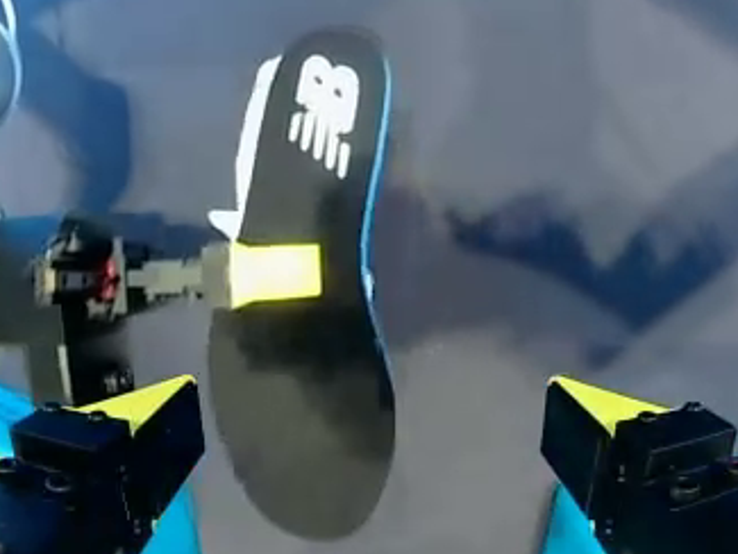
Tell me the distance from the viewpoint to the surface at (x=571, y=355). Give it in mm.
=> 429 mm, roughly.
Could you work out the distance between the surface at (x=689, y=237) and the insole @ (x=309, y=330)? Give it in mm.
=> Around 394 mm.
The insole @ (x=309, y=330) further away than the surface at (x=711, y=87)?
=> no
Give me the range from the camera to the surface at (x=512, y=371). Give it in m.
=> Its depth is about 0.439 m.
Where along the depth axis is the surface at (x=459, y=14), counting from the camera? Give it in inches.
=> About 16.3 in.
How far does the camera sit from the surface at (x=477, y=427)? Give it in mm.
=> Close to 448 mm.
